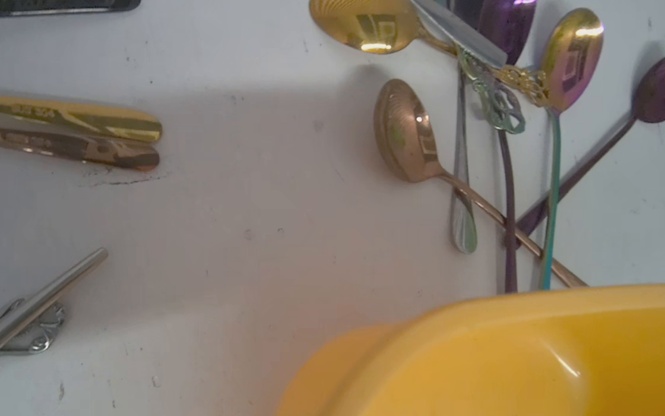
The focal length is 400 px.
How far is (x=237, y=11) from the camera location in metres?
0.195

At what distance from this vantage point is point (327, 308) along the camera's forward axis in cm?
19.9

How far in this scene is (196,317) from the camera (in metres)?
0.166

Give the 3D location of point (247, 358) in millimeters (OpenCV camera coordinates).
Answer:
(-39, 65, 175)

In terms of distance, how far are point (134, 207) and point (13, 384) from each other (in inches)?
3.08

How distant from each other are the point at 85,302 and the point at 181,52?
11.1 cm

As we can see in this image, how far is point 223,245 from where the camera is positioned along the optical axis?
17.6 centimetres

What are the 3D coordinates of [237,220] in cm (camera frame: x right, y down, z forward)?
(-4.4, 0.6, 18.1)

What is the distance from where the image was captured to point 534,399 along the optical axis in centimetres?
17.4

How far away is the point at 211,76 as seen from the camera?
184mm

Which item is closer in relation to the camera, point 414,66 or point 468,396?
point 468,396

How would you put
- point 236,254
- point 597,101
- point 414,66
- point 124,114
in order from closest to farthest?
point 124,114, point 236,254, point 414,66, point 597,101

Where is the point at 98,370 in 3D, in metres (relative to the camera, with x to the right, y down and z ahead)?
(-0.094, 0.062, 0.144)

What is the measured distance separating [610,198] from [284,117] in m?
0.256

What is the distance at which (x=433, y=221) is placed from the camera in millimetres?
240

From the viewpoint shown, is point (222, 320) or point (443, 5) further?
point (443, 5)

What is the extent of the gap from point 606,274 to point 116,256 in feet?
1.062

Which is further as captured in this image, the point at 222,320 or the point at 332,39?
the point at 332,39

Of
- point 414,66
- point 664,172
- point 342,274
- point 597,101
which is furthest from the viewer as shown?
point 664,172

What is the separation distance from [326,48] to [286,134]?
5.1 cm

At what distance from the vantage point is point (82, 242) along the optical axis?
0.483ft

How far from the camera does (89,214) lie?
0.492 ft

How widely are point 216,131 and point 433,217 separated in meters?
0.130
